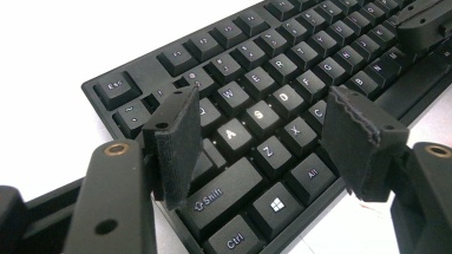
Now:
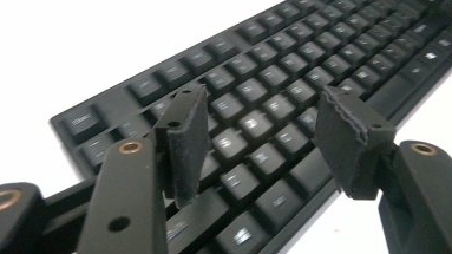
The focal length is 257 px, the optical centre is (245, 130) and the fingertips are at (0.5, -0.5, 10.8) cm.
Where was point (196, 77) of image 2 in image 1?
[226, 50]
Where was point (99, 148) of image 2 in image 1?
[132, 114]
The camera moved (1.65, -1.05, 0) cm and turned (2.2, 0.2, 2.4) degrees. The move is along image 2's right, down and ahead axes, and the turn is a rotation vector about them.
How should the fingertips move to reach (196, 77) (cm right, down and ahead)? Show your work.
In image 1: (226, 50)
Lens distortion: small
Without the rotation = (226, 50) rotated by (-2.2, -0.2, -2.4) degrees = (222, 62)
Parallax in x = 222 - 196 = 26 px
Pixels from centre = 222 - 245 = -23 px
Depth = (focal length * move right - pixels from centre * move ahead) / parallax = (257 * 1.65 - (-23) * 0) / 26 = (424.05 - 0) / 26 = 424.05 / 26 = 16.3 cm
Right of the camera = (x - centre x) * depth / focal length = (196 - 245) * 16.3 / 257 = -3.1 cm
Down from the camera = (y - centre y) * depth / focal length = (77 - 130) * 16.3 / 257 = -3.4 cm
From the fingertips = (right, down, depth) - fingertips = (-3.1, -3.4, 16.3) - (0.5, -0.5, 10.8) = (-3.6, -2.9, 5.5) cm
Between the fingers? no
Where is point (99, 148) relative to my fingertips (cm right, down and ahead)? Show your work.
In image 1: (132, 114)
Lens distortion: small
Without the rotation = (132, 114) rotated by (-2.2, -0.2, -2.4) degrees = (131, 129)
Parallax in x = 131 - 99 = 32 px
Pixels from centre = 131 - 245 = -114 px
Depth = (focal length * move right - pixels from centre * move ahead) / parallax = (257 * 1.65 - (-114) * 0) / 32 = (424.05 - 0) / 32 = 424.05 / 32 = 13.3 cm
Right of the camera = (x - centre x) * depth / focal length = (99 - 245) * 13.3 / 257 = -7.6 cm
Down from the camera = (y - centre y) * depth / focal length = (148 - 130) * 13.3 / 257 = 0.9 cm
From the fingertips = (right, down, depth) - fingertips = (-7.6, 0.9, 13.3) - (0.5, -0.5, 10.8) = (-8.1, 1.4, 2.5) cm
Between the fingers? no
